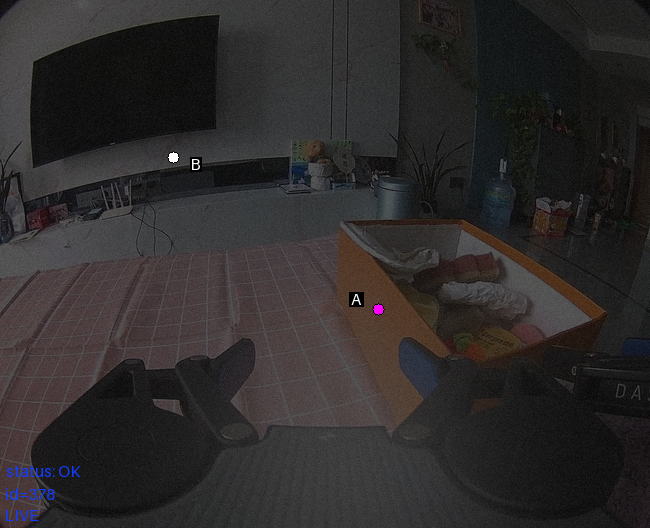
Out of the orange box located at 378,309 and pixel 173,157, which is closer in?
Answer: the orange box located at 378,309
